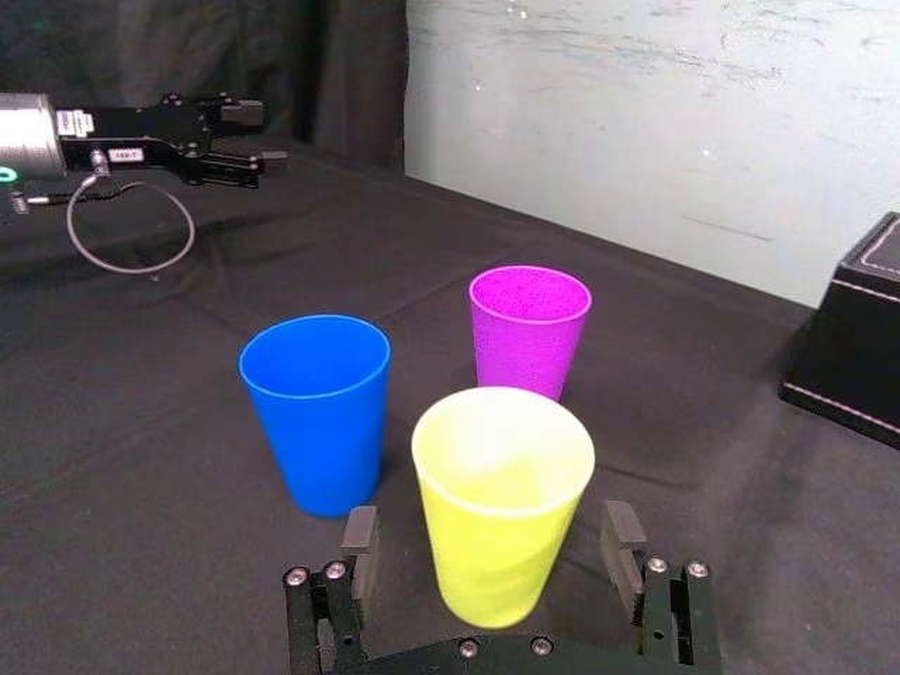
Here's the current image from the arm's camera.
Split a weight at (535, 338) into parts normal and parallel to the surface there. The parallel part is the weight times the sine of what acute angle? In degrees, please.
84 deg.

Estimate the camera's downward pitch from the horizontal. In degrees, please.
33 deg.

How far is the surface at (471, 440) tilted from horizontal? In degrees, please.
77 deg.

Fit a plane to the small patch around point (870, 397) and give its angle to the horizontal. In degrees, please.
90 deg.

